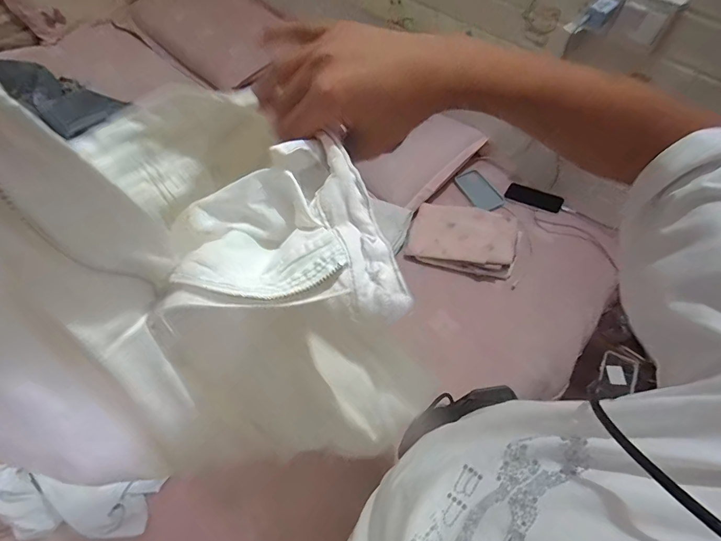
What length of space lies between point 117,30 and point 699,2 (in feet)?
6.177

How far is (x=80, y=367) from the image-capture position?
21.1 centimetres

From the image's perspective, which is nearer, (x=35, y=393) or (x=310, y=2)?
(x=35, y=393)

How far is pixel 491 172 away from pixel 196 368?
3.501 feet

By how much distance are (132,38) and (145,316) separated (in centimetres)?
188.1

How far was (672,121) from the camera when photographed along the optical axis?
11.39 inches

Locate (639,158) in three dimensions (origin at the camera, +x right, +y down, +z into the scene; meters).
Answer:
(0.207, -0.083, 0.302)

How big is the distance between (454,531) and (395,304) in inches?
6.47

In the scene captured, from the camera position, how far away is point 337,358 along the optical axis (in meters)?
0.411

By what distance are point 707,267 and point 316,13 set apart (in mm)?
1582

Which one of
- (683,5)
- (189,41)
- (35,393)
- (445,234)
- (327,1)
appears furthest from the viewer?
(189,41)

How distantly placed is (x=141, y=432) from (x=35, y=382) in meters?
0.073

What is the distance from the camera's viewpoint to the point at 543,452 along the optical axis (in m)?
0.273

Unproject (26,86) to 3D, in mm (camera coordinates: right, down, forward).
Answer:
(-1127, -622, 1371)

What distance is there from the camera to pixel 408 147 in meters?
1.039

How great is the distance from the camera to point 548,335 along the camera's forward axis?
90.7 cm

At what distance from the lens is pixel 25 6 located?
1.506 metres

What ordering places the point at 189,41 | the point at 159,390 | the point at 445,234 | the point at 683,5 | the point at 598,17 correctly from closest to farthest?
the point at 159,390
the point at 683,5
the point at 598,17
the point at 445,234
the point at 189,41

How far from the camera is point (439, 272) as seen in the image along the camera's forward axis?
3.257 ft

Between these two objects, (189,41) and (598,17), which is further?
(189,41)

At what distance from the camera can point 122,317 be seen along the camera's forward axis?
217 millimetres

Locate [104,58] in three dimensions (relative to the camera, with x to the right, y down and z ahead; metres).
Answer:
(-1.047, -0.866, 1.662)

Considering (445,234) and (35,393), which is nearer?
(35,393)
